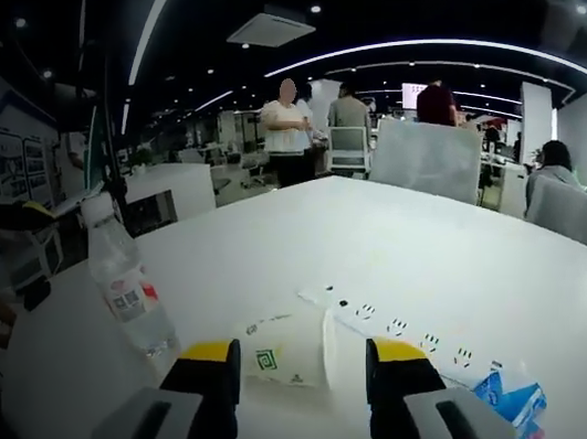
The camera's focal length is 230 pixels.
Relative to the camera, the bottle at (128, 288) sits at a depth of 6.4 inches.
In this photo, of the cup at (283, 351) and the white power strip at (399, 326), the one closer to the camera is the cup.
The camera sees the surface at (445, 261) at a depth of 13.0 inches.
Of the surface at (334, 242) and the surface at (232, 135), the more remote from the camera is the surface at (232, 135).
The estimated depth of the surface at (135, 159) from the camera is 113.6 inches.
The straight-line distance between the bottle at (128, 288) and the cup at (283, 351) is 5.6 inches.
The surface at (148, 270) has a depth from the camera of 14.8 inches.
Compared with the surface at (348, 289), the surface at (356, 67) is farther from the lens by 175.9 inches.
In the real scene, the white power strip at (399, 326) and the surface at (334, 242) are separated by 8.7 inches, point to point.
